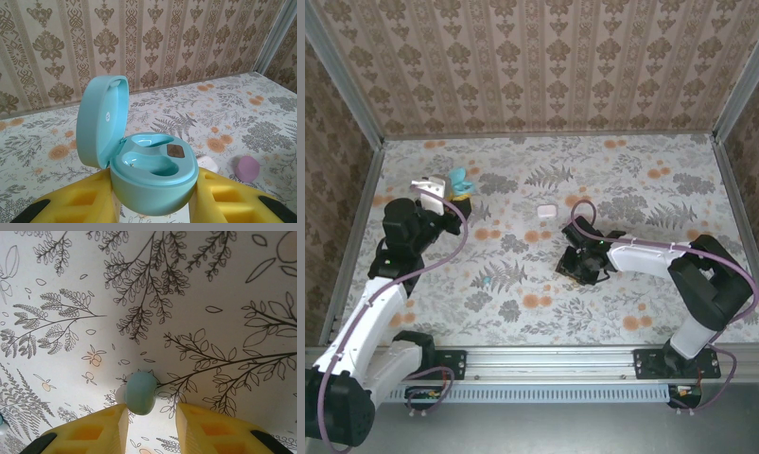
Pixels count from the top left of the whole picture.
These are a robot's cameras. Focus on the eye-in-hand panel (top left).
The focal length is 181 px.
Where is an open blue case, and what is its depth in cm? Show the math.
Pixel: (155, 176)
Opposite edges: (82, 97), (184, 205)
Apparent size = sqrt((184 - 82)^2 + (205 - 97)^2) = 149 px
True size: about 5.8 cm
Distance = focal length * true size / apparent size = 181 * 5.8 / 149 = 7.0 cm
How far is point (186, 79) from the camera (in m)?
0.711
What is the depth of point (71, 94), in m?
0.541
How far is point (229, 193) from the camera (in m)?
0.072
